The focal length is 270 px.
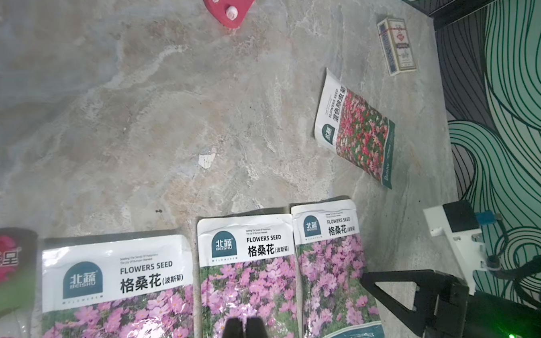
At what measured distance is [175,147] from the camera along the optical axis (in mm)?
251

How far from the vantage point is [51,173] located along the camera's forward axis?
190mm

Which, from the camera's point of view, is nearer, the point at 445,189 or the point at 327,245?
the point at 327,245

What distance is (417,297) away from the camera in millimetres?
319

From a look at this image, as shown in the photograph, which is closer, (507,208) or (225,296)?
(225,296)

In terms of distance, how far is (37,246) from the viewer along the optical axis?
178mm

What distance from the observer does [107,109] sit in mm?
220

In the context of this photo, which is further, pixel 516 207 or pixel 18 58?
pixel 516 207

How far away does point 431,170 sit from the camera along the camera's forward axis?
1.764 feet

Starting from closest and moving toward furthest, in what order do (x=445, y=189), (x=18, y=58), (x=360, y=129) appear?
(x=18, y=58), (x=360, y=129), (x=445, y=189)

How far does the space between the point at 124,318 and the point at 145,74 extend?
0.20 metres

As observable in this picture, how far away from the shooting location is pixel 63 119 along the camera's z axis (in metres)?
0.20

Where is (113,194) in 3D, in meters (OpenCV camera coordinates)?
(-0.133, 0.020, 0.214)

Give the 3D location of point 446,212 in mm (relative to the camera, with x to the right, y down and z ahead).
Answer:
(199, 48, 333)

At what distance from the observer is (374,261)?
401 mm

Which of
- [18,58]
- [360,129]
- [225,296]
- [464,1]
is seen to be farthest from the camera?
[464,1]

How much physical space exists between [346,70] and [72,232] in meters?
0.40

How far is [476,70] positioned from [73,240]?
77.1 cm

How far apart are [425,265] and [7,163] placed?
1.839 feet

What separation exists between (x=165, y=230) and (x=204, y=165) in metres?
0.07

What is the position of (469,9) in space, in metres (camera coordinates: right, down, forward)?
(0.413, -0.314, 0.624)

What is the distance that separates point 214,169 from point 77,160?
4.73 inches

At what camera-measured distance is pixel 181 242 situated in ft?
0.78
